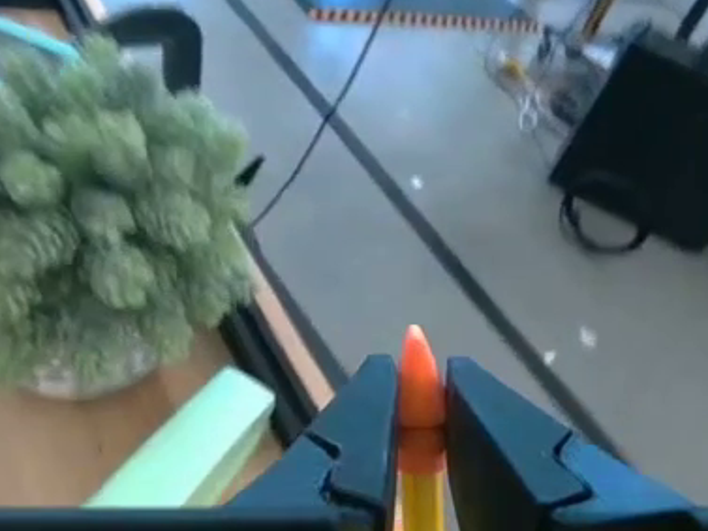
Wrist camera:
Input: Is the surface at (x=705, y=488) less than 600 mm out from the lens?
A: Yes
B: No
Output: B
Input: More than 290 mm between the camera and the surface at (x=87, y=4)?
A: Yes
B: No
Output: A
Input: Would the surface at (x=693, y=441) be farther from the viewpoint than the surface at (x=286, y=460)?
A: No
B: Yes
Output: B
Input: I need the actual distance from the surface at (x=286, y=460) to the surface at (x=693, y=441), not the on-screen one.
A: 428 mm
B: 1733 mm
C: 861 mm
Output: B
Input: Say the depth of the surface at (x=145, y=134).
A: 124 mm
B: 236 mm
Output: B
Input: So how much further back is the surface at (x=584, y=77) than the surface at (x=226, y=246), then?
A: 1627 mm
B: 2374 mm
C: 3464 mm
D: 5054 mm
Output: B
Input: If you measured straight from the surface at (x=87, y=4) to the surface at (x=145, y=134) with a ruler, what would you get?
A: 163 mm
B: 350 mm
Output: B
Input: Measure the surface at (x=705, y=488) to the surface at (x=226, y=246), straight line.
A: 12907 mm
B: 1560 mm
C: 3155 mm
D: 6382 mm
Output: B
